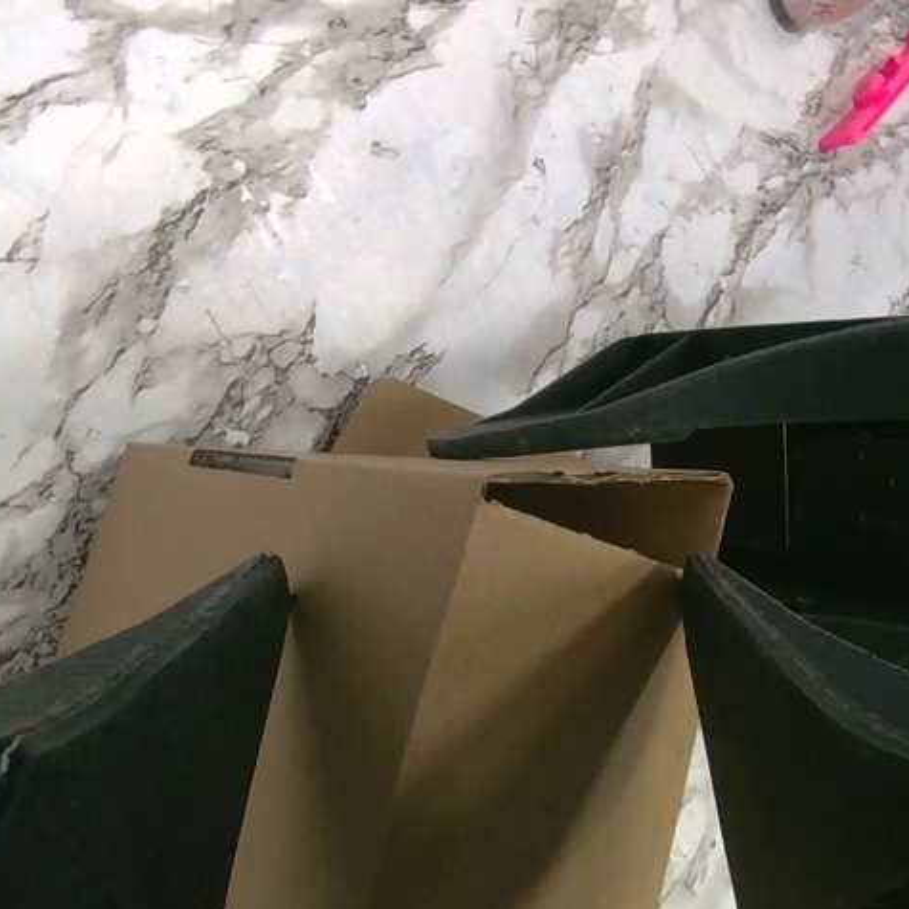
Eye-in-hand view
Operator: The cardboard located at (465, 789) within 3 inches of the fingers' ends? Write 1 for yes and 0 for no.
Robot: 1
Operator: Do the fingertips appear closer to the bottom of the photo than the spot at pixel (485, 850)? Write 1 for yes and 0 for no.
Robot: 0
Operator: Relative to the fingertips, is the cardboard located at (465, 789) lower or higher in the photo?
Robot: lower
